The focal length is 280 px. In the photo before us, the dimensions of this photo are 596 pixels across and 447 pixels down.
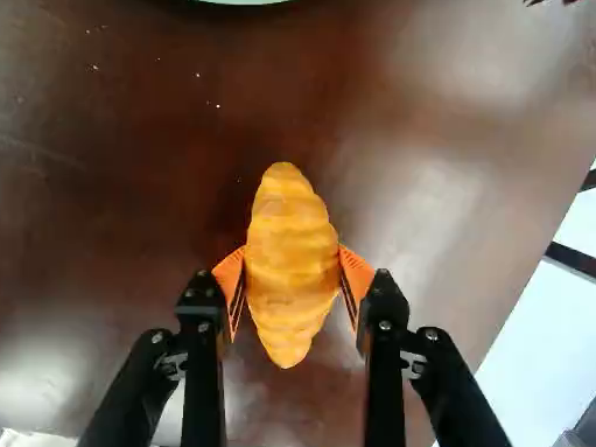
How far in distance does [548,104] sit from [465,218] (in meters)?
0.112

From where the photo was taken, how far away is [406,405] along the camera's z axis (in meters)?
0.283

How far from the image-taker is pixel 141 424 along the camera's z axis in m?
0.099

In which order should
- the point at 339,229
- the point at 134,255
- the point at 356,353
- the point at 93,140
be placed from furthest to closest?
the point at 356,353 > the point at 339,229 > the point at 134,255 > the point at 93,140

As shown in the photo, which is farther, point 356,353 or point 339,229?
point 356,353

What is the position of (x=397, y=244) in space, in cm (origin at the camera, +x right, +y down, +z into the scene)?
(8.0, 1.7, 22.7)

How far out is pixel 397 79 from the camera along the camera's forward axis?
0.620 ft

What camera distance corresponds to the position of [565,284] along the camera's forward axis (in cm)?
140.1

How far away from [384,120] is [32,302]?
266 millimetres

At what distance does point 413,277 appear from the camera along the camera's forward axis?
9.44 inches

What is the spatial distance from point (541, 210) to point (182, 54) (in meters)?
0.314

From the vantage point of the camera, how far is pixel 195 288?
0.435 feet

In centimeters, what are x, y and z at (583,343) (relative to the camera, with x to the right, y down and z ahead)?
(165.7, 69.7, 161.0)

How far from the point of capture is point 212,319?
0.413 feet

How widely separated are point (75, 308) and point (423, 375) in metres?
0.212

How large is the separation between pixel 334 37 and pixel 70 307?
24.7 centimetres

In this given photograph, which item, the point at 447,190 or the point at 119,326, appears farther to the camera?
the point at 447,190

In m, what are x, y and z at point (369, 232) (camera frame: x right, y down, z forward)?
(0.055, 0.007, 0.218)

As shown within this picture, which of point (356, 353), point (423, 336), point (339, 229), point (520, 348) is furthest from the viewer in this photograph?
point (520, 348)

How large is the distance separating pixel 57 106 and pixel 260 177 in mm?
121

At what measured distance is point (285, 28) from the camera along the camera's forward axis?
6.48 inches

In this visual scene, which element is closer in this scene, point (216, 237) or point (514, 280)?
point (216, 237)

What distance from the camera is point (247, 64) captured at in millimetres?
165
